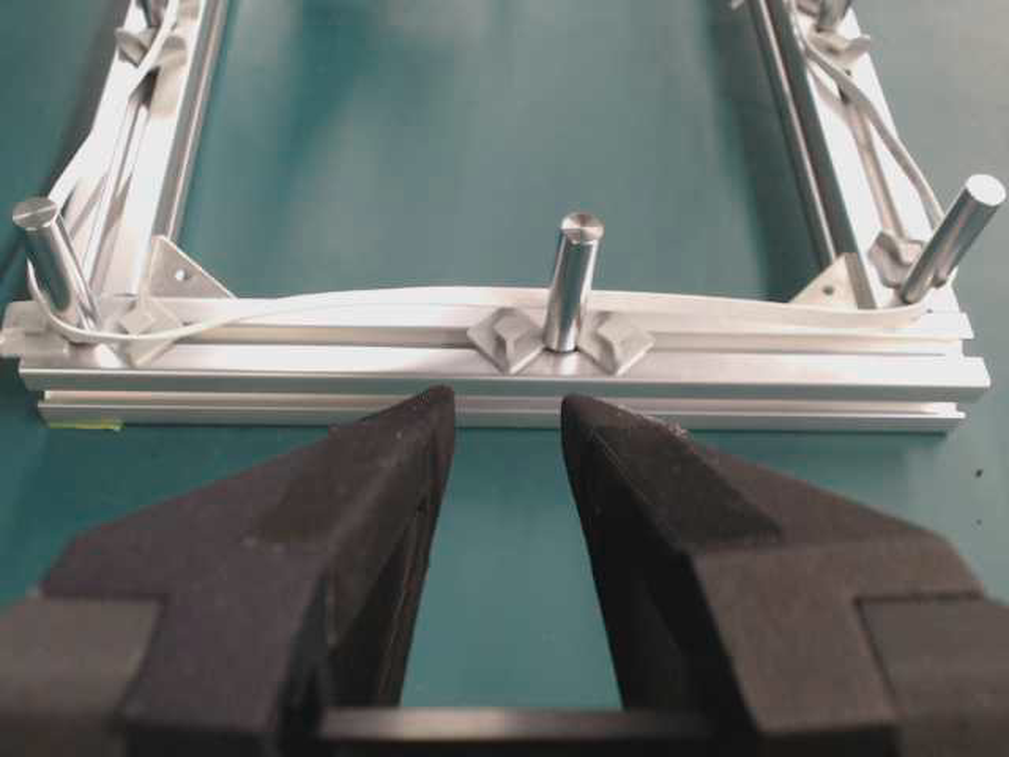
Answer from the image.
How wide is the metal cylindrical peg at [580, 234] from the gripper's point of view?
0.011 meters
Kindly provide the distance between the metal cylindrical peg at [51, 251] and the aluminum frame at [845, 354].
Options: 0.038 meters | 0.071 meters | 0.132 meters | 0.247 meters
0.247 meters
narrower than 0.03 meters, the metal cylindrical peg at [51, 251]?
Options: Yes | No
Yes
